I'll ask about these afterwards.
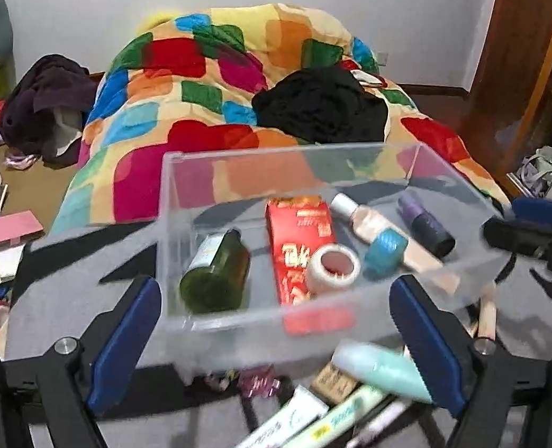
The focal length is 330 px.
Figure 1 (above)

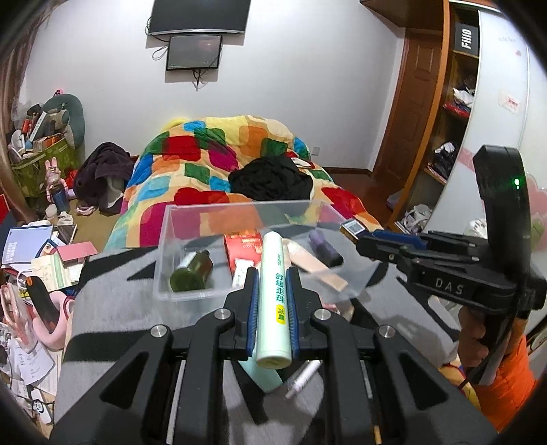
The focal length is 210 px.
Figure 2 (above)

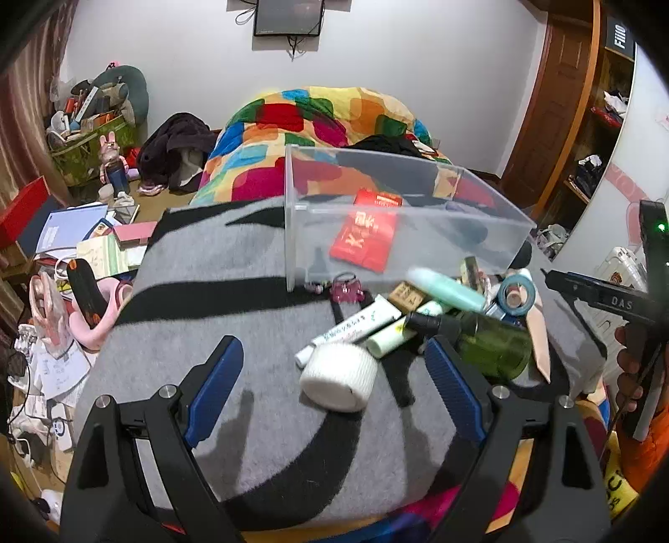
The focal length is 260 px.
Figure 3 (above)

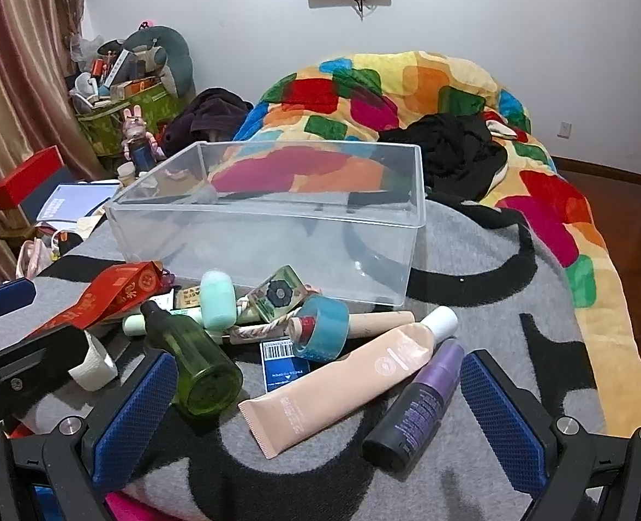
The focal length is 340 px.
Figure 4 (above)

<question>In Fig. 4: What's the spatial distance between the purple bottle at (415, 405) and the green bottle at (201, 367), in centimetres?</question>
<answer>11.0 centimetres</answer>
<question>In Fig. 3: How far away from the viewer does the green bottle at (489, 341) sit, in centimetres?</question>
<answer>13.8 centimetres, roughly.</answer>
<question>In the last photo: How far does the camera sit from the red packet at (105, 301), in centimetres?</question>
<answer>It's 20.6 centimetres away.</answer>
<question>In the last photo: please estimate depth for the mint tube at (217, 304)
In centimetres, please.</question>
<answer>I'd estimate 20.7 centimetres.</answer>
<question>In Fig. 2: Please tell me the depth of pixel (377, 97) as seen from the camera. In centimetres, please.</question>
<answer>It's 185.0 centimetres away.</answer>
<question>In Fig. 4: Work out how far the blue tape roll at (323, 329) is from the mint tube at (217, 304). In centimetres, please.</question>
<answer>7.3 centimetres or so.</answer>
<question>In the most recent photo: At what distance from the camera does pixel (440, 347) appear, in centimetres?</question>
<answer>Roughly 19.9 centimetres from the viewpoint.</answer>
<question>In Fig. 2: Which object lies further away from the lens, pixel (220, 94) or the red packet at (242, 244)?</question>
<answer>Pixel (220, 94) is farther.</answer>
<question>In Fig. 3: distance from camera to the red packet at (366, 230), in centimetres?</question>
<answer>I'd estimate 18.3 centimetres.</answer>
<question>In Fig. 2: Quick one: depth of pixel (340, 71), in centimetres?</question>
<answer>Close to 156.1 centimetres.</answer>
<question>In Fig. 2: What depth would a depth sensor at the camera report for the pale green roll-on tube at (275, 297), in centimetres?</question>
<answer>Approximately 9.8 centimetres.</answer>
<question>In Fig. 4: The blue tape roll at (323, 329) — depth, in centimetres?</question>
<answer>18.1 centimetres.</answer>
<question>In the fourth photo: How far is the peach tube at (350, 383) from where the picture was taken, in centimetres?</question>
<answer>Roughly 17.5 centimetres.</answer>
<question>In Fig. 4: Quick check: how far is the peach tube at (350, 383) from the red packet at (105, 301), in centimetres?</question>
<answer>About 17.7 centimetres.</answer>
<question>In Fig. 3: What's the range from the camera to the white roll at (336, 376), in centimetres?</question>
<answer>That's 11.6 centimetres.</answer>
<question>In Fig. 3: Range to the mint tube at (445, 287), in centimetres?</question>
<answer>The mint tube at (445, 287) sits about 18.8 centimetres away.</answer>
